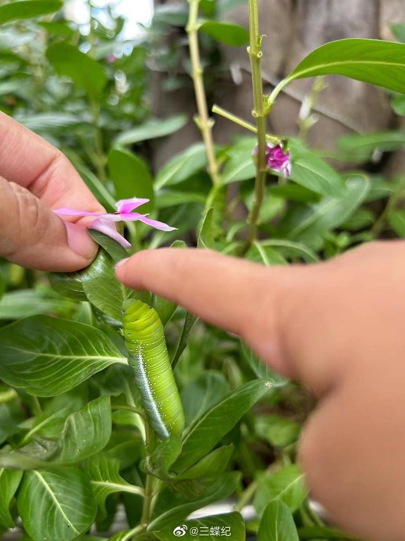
range to the pink flower petal at (x=75, y=212) ... 0.268 m
the pink flower at (x=118, y=216) distance from lens ... 0.262 m
dist the green plant stem at (x=147, y=481) to the pink flower petal at (x=75, y=212) ... 0.118 m
